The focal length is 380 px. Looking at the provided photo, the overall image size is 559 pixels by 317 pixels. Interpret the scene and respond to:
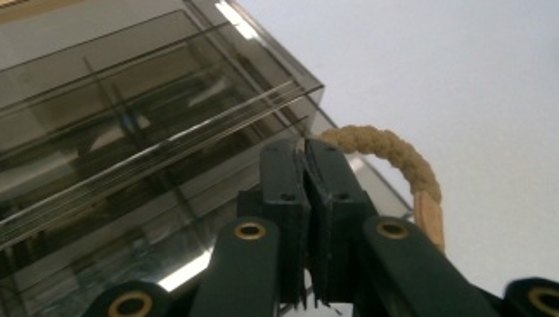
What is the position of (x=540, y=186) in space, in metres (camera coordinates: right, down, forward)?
(0.196, 0.021, 0.292)

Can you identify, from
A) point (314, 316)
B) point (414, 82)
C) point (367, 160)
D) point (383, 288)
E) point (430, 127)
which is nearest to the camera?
point (383, 288)

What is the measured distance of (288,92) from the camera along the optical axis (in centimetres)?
17.6

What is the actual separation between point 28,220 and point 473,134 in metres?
0.310

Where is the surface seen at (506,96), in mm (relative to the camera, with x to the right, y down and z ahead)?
(199, -55, 340)

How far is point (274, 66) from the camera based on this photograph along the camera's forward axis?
0.189 meters

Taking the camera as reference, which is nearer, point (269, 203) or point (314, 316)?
point (269, 203)

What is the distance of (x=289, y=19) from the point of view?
14.28 inches

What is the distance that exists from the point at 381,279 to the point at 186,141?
0.111m

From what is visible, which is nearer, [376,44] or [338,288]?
[338,288]

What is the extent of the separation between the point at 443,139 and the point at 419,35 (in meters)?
0.124

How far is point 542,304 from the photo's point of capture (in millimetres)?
59

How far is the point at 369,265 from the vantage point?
67mm

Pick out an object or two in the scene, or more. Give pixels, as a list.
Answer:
- tan braided rope ring (400, 163)
- smoky transparent box (64, 115)

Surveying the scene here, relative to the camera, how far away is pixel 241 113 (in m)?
0.166

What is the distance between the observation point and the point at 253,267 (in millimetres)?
61

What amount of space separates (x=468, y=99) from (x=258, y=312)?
1.093 ft

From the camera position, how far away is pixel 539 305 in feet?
0.191
